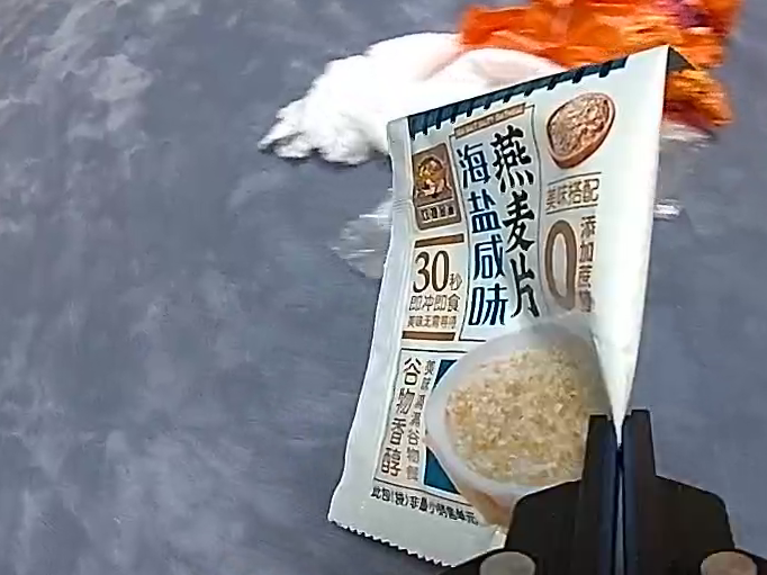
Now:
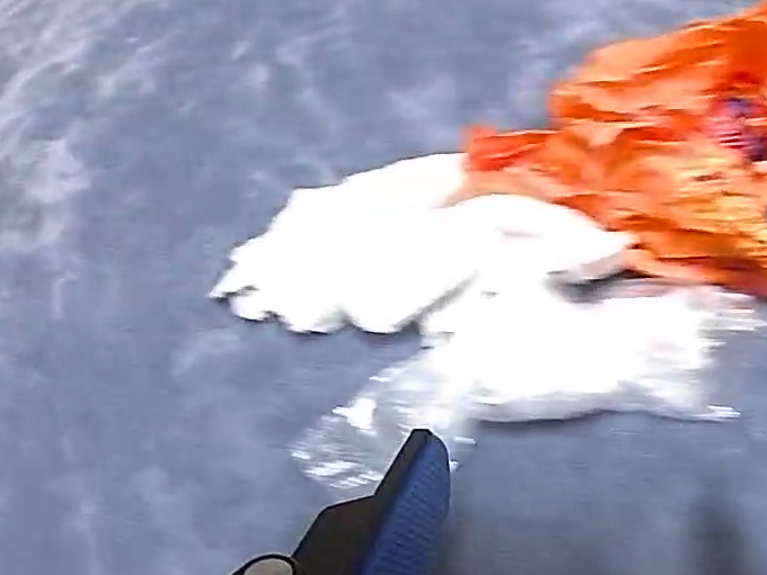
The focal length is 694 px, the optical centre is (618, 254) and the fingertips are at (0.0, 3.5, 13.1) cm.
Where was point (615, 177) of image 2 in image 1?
[576, 33]
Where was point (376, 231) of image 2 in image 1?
[393, 87]
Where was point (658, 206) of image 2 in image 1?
[609, 54]
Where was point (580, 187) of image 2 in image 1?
[549, 41]
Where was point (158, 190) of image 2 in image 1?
[210, 81]
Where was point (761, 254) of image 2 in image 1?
[694, 91]
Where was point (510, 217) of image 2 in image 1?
[495, 66]
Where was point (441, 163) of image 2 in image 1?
[442, 38]
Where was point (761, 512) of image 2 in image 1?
[705, 289]
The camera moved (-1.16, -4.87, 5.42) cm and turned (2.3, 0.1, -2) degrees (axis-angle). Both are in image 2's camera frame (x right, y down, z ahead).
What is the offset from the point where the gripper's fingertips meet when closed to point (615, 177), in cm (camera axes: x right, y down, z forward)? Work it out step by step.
In image 1: (576, 33)
Lens distortion: too large to triangulate
Estimated depth: about 18.6 cm
Right of the camera = (x - centre x) * depth / focal length = (615 - 618) * 18.6 / 694 = -0.1 cm
Down from the camera = (y - centre y) * depth / focal length = (177 - 254) * 18.6 / 694 = -2.1 cm
From the fingertips = (right, down, depth) - fingertips = (-0.1, -2.1, 18.6) - (0.0, 3.5, 13.1) = (-0.1, -5.6, 5.5) cm
Is that point where the fingertips would close? no
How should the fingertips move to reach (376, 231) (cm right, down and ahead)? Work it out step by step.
In image 1: (393, 87)
Lens distortion: too large to triangulate
Estimated depth: about 17.9 cm
Right of the camera: about -6.5 cm
Down from the camera: about -0.6 cm
From the fingertips = (right, down, depth) - fingertips = (-6.5, -0.6, 17.9) - (0.0, 3.5, 13.1) = (-6.5, -4.1, 4.8) cm
Is that point where the fingertips would close? no
